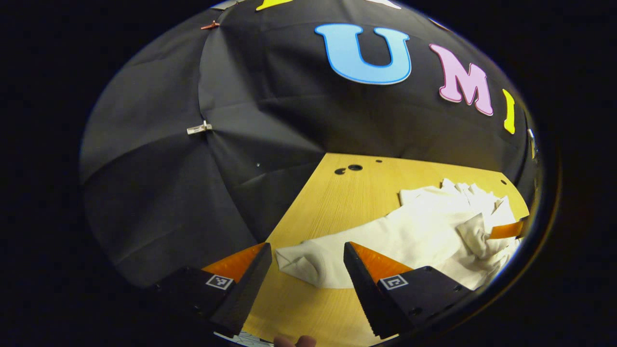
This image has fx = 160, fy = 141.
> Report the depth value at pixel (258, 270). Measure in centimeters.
9.1 cm
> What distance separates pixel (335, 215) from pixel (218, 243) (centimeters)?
50.0 cm
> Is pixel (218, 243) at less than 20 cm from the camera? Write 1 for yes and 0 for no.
0
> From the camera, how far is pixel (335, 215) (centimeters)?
31.4 cm
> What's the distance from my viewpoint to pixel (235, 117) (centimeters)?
47.4 cm
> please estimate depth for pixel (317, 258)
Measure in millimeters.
209 mm
